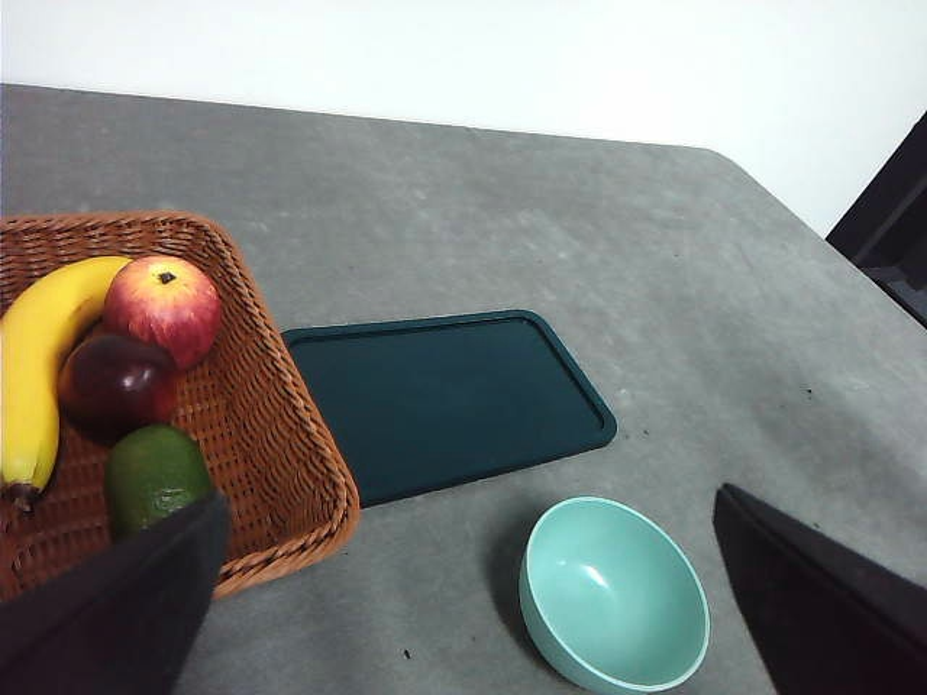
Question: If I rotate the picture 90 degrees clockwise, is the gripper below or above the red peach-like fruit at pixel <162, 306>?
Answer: Below

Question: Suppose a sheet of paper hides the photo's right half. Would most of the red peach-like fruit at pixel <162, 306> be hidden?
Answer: No

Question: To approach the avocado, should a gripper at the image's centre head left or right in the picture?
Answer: Left

